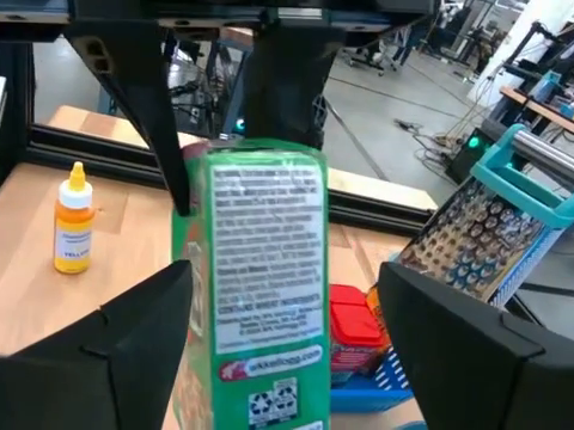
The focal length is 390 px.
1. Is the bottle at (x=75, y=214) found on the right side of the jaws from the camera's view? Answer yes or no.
no
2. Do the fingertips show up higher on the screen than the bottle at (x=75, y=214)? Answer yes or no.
No.
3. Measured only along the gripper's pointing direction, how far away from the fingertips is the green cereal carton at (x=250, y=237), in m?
Roughly 0.011 metres ahead of the tips.
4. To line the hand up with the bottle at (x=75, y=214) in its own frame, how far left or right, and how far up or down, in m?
It's 0.169 metres to the left and 0.067 metres down in the gripper's frame.
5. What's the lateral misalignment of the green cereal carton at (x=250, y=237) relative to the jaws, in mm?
Just about 11 millimetres to the left.
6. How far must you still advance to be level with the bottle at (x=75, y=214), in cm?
Close to 22.9 centimetres.
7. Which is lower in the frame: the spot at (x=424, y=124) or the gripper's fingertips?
The gripper's fingertips are lower in the frame.
